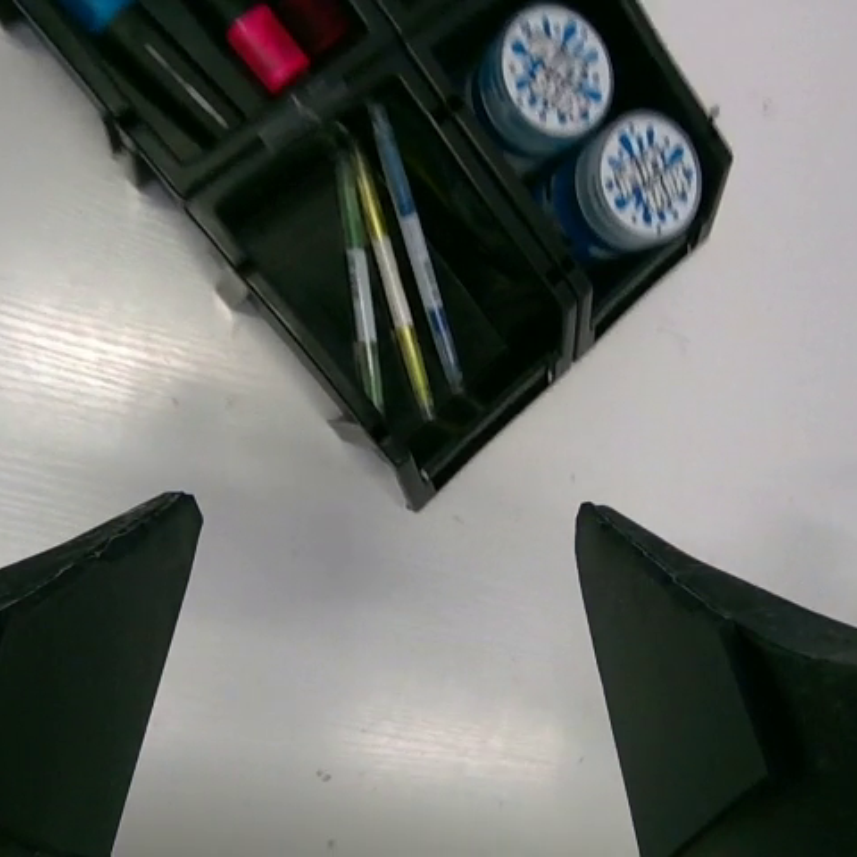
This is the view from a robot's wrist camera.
Moving forward 0.3 m along where it's aimed, does the hand stay short of the blue pen located at (384,134)? Reply YES or NO.
NO.

